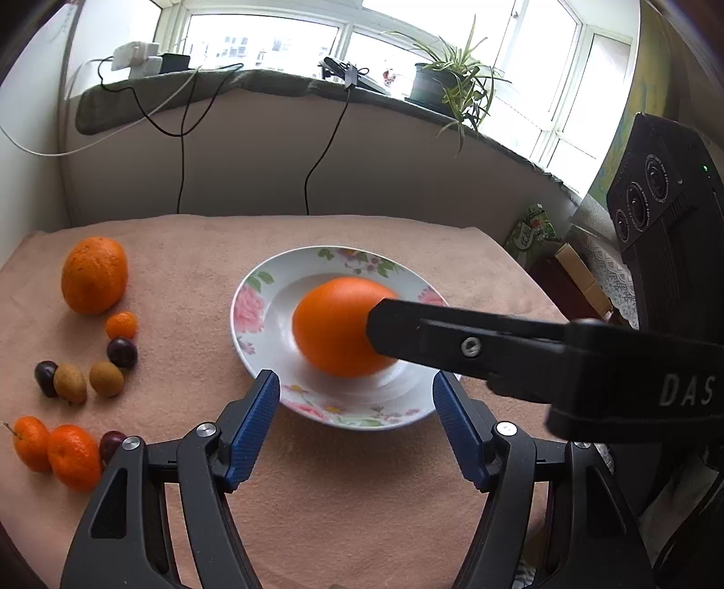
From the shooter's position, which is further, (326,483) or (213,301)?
(213,301)

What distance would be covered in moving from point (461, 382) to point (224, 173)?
0.453 metres

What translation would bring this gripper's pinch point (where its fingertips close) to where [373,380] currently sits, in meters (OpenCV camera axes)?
(0.012, 0.022, 0.065)

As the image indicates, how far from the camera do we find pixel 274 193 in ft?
1.484

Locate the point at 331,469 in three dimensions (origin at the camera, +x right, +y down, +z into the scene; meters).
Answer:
(-0.015, 0.100, 0.144)

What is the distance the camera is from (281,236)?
1.022 feet

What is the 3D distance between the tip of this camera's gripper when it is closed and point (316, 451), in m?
0.064

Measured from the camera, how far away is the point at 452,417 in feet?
0.298

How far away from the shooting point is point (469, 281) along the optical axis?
350 millimetres

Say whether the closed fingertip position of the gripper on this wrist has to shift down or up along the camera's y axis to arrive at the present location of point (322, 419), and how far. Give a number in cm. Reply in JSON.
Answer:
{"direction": "down", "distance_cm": 2.8}

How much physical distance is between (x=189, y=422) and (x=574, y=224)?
1346 mm

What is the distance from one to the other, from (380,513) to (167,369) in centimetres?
17.1

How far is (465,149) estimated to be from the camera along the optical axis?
1.742 feet

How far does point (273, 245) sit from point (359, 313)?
18.8cm

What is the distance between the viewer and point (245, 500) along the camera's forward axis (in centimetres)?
11.6

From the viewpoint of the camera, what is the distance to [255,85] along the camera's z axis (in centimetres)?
31.4

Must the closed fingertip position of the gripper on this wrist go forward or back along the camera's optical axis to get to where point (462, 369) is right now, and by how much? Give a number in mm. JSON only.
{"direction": "back", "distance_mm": 58}

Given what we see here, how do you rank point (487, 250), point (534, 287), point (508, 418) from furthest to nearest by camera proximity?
point (487, 250), point (534, 287), point (508, 418)

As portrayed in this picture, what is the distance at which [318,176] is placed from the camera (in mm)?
463

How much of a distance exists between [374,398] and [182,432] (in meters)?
0.127

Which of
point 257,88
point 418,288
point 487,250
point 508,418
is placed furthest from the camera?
point 487,250

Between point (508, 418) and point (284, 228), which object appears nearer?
point (508, 418)

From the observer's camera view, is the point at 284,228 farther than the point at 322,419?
Yes

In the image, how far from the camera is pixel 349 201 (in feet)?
1.723

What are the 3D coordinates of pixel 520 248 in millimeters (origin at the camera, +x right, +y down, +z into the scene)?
(536, -173, 783)

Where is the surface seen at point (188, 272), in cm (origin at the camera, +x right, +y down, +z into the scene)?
(-16.1, -2.7, 23.1)

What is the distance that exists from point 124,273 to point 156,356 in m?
0.085
